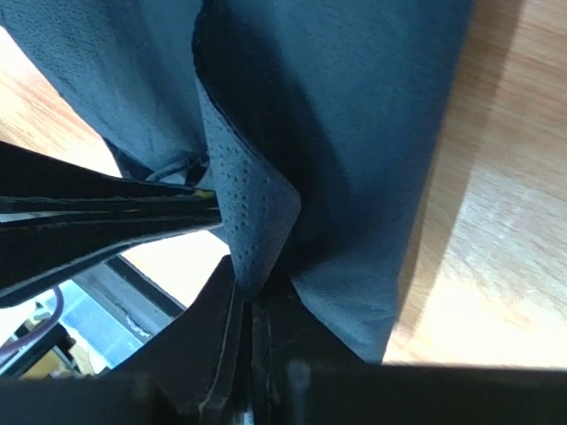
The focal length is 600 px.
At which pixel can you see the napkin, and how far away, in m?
(345, 34), 0.102 m

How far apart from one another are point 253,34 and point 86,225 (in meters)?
0.07

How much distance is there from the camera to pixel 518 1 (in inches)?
3.30

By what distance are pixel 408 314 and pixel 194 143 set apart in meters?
0.08

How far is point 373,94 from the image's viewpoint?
4.24 inches

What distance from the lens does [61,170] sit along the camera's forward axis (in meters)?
0.15

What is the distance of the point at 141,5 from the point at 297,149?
5.7cm

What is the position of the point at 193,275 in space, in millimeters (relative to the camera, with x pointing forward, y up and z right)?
(288, -30, -44)

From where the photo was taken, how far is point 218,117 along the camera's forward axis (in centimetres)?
11.8

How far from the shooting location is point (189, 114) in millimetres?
166

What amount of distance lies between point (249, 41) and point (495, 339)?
0.301ft

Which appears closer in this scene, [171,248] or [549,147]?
[549,147]

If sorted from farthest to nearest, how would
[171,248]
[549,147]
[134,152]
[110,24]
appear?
[171,248]
[134,152]
[110,24]
[549,147]

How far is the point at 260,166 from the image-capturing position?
118mm

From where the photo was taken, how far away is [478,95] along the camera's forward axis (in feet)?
0.33

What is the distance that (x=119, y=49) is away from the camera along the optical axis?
0.16 metres

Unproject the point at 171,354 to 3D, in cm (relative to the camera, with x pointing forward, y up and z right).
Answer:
(8.4, -2.0, -1.6)

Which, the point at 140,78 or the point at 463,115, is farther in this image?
the point at 140,78
